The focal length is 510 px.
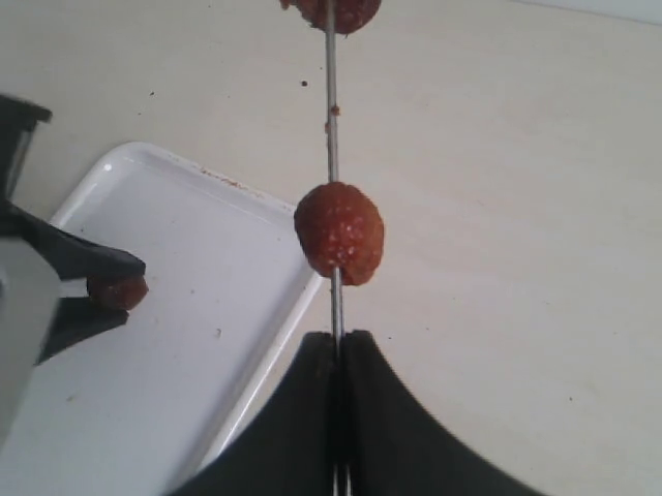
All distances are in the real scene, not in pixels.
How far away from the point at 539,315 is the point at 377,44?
0.726ft

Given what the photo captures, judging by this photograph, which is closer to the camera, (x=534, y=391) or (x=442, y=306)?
(x=534, y=391)

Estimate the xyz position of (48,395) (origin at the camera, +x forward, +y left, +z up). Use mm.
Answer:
(301, 164, -98)

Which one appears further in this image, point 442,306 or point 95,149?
point 95,149

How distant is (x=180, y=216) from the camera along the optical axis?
0.34 meters

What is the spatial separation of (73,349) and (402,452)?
0.29 m

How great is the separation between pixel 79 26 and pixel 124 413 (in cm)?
35.2

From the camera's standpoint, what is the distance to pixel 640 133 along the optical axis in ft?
0.96

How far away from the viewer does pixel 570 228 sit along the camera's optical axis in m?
0.28

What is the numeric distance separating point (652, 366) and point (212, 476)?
241mm

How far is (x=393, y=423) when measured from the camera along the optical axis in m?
0.08

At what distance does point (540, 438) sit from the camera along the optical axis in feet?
0.77

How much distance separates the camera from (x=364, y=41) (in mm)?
375

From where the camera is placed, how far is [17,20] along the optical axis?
48.7 cm

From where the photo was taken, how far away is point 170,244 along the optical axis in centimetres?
32.9

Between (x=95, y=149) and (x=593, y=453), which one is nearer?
(x=593, y=453)

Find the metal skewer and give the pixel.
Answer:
(331,144)

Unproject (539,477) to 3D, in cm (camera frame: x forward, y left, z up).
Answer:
(22.9, -9.4, -11.2)
